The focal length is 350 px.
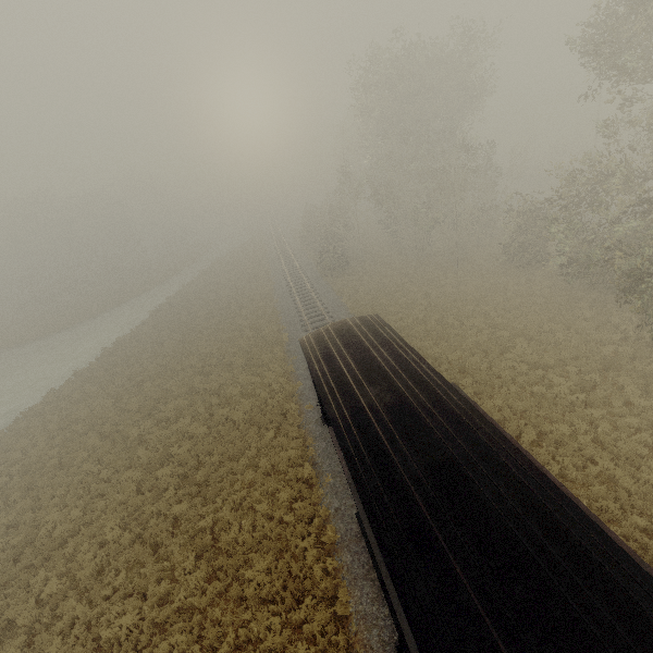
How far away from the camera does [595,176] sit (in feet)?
61.1

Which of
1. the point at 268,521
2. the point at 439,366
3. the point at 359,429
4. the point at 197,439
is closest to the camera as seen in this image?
the point at 359,429

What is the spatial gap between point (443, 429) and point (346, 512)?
253 inches

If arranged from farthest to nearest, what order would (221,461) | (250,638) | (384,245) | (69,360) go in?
(384,245) → (69,360) → (221,461) → (250,638)

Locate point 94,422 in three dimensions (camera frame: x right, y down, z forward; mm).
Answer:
(-14762, 6116, 22323)

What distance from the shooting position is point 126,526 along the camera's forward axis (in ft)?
47.3

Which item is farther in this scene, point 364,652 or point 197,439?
point 197,439

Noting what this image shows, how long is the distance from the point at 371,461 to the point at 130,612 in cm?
1012

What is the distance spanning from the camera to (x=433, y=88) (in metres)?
29.7

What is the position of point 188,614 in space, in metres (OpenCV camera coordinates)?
(-4.36, 9.14, 11.18)

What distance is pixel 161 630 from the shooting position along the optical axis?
11.0 m

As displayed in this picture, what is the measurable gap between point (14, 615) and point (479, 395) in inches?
753

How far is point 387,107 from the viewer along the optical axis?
96.0 ft

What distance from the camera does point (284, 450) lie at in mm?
16228

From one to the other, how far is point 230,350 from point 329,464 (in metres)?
15.0

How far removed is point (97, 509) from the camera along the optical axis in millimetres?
16080

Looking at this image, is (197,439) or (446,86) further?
(446,86)

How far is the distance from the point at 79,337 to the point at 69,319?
7759mm

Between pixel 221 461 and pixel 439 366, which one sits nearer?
pixel 221 461

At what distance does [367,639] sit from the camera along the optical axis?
918 cm
